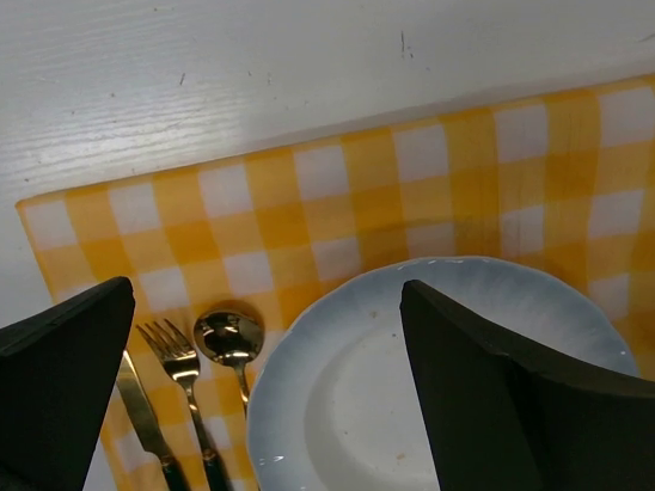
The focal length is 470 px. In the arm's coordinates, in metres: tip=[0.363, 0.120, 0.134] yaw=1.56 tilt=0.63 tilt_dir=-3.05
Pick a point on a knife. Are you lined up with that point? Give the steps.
Knife: at (141, 412)
Where the gripper would land if it went straight down: (288, 219)
Gap right in the picture ≈ -0.094 m
Gap up in the picture ≈ -0.128 m
Picture right, in the arm's axes = (cos(yaw), sin(yaw)) = (cos(1.56), sin(1.56)) = (0.011, 1.000)
Picture up, in the arm's axes = (-sin(yaw), cos(yaw)) = (-1.000, 0.011)
Move = gap right × picture right + gap up × picture up = -0.094 × (0.011, 1.000) + (-0.128) × (-1.000, 0.011) = (0.127, -0.095) m
Goal = tip + move = (0.363, 0.120) + (0.127, -0.095) = (0.490, 0.025) m
Distance to move = √(0.127² + (-0.095)²) = 0.159 m
Lined up (within 0.02 m)? 0.159 ≥ 0.02, so no
